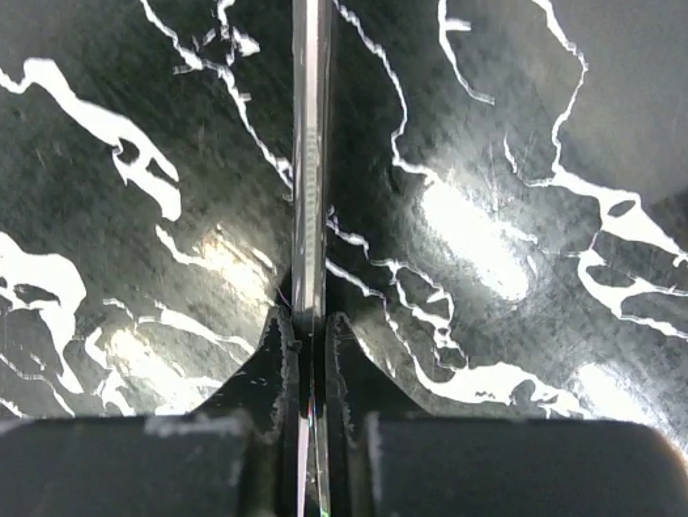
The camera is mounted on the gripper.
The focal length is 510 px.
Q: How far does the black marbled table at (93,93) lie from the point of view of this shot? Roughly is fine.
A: about 13 centimeters
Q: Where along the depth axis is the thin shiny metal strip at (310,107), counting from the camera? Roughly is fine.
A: about 13 centimeters
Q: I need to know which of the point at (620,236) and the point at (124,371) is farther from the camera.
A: the point at (124,371)
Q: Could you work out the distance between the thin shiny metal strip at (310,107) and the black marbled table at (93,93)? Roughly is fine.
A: about 6 centimeters
